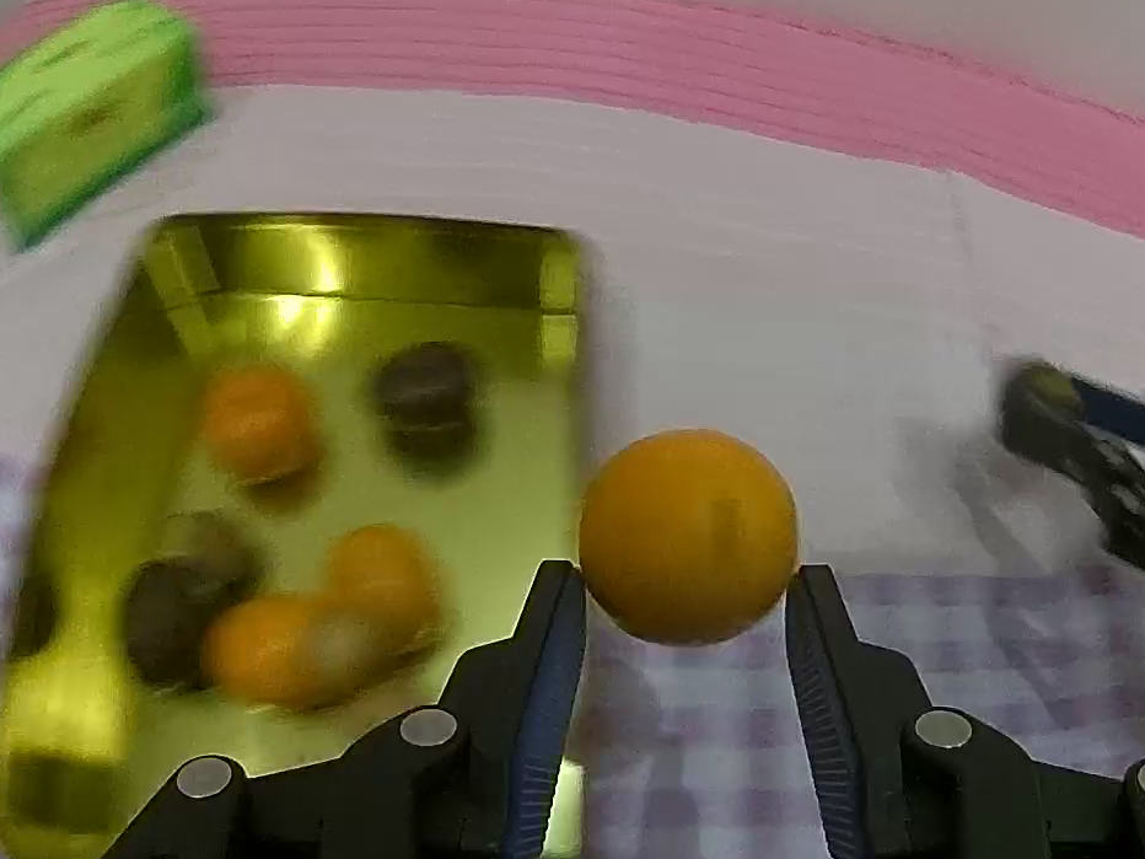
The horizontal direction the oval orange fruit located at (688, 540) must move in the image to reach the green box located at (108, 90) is left.
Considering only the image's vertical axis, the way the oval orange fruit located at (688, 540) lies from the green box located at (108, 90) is down.
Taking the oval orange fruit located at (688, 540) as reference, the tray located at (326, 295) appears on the left side in the photo.
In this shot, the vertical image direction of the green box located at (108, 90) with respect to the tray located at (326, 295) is up.
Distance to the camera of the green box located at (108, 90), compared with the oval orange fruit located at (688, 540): farther.
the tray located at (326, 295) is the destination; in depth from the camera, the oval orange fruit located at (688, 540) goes farther
